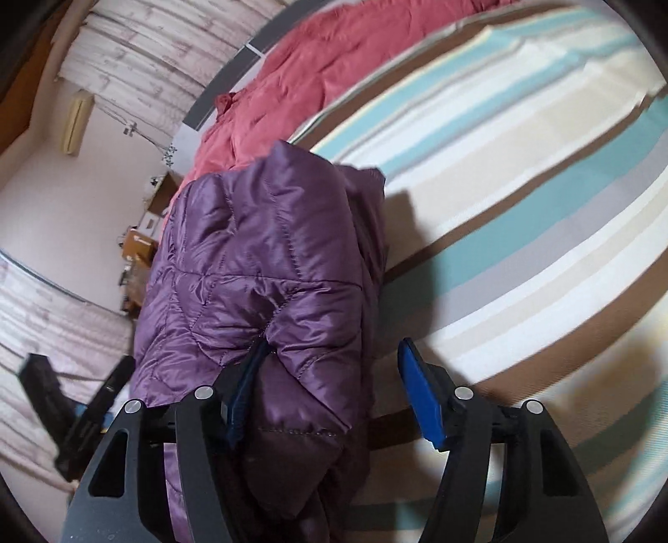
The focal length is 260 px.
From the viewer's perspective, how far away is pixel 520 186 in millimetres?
105

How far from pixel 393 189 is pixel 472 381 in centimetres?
12.8

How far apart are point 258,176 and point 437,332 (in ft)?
0.361

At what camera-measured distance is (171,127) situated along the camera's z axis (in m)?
1.737

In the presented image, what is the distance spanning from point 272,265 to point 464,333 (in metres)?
0.087

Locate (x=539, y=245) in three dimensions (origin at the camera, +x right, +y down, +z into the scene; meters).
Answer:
(0.093, -0.016, 0.090)

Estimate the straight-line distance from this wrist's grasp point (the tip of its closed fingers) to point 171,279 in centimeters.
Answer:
10.9

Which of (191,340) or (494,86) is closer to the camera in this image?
(191,340)

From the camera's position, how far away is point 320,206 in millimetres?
100

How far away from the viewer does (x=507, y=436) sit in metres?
0.056

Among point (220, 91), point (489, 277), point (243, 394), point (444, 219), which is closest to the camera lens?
point (243, 394)

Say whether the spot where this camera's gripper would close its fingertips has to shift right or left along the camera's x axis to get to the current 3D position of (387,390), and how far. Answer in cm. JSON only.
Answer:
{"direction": "right", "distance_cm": 2.4}

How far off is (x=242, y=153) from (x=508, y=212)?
59.8cm

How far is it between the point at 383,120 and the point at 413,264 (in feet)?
0.516

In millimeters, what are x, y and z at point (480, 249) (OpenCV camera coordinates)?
(70, -15, 111)

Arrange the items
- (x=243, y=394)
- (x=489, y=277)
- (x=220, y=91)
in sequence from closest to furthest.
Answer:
(x=243, y=394) < (x=489, y=277) < (x=220, y=91)

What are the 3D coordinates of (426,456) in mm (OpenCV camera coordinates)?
(39, 77, 88)

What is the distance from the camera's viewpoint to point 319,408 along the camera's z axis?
0.081m

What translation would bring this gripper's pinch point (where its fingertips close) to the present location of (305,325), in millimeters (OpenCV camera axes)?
(-12, -20, -36)

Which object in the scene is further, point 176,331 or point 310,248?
point 176,331

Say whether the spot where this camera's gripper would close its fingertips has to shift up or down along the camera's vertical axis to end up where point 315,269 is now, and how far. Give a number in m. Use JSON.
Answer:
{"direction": "up", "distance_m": 0.040}

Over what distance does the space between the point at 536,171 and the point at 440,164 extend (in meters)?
0.065

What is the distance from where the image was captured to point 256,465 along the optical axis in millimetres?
66

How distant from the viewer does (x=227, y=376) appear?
0.082 m

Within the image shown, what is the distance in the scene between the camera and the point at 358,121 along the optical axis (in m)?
0.231

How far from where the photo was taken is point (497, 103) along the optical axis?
0.423 ft

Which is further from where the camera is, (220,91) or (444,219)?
(220,91)
